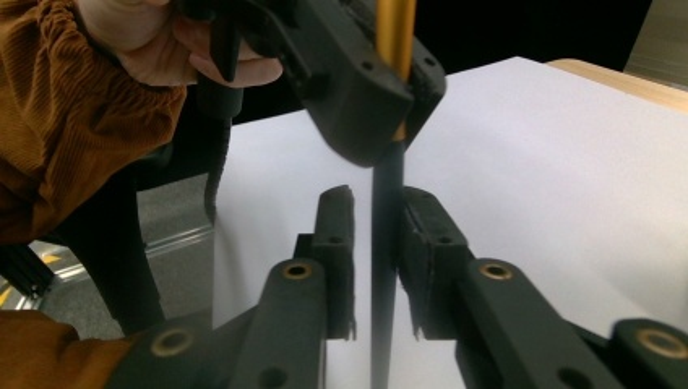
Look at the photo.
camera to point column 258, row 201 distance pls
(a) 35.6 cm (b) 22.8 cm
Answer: a
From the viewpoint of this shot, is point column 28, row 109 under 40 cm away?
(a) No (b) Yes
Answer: b
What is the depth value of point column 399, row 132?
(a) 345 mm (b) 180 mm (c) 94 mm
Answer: c
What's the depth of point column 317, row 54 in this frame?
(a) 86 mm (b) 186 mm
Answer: a
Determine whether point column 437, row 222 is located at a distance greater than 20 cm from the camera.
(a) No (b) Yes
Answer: a
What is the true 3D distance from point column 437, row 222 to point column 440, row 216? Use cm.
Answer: 0.4 cm.
